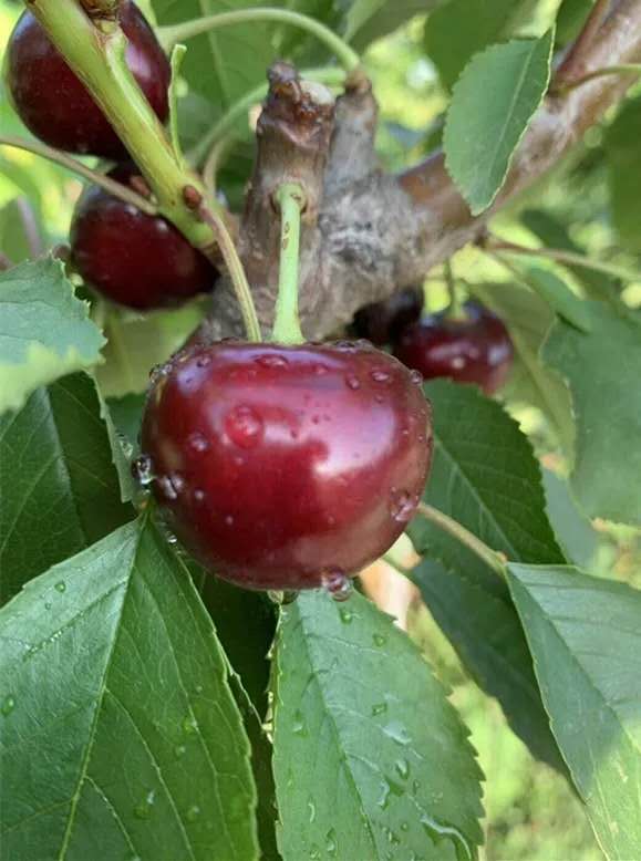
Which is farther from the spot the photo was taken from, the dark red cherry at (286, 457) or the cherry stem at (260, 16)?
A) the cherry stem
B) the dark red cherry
A

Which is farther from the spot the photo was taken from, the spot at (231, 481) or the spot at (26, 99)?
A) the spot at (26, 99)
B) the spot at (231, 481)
A

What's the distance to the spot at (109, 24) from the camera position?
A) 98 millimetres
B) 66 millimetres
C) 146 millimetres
C

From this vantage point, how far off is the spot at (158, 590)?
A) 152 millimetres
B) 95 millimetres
A

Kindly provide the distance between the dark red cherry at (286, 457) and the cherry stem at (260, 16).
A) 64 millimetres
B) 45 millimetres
A

